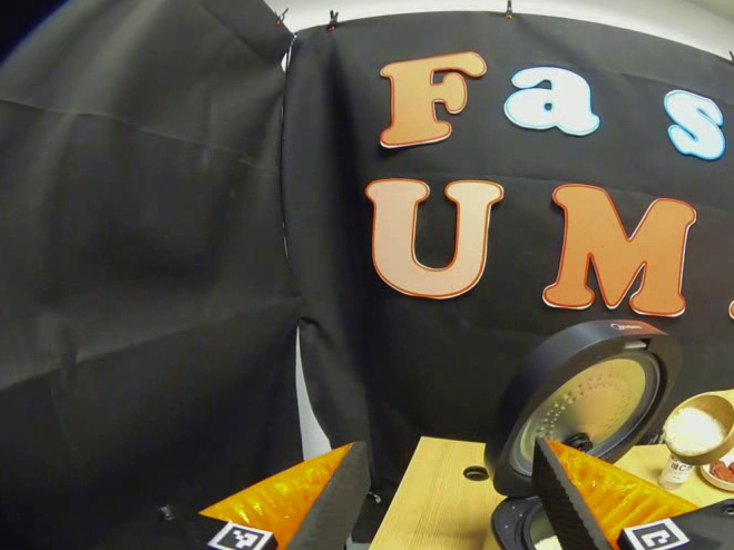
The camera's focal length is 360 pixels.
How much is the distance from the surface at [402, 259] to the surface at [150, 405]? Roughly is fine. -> 67 cm
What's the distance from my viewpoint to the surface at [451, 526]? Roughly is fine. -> 44 cm
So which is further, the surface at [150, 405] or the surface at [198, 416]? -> The surface at [198, 416]
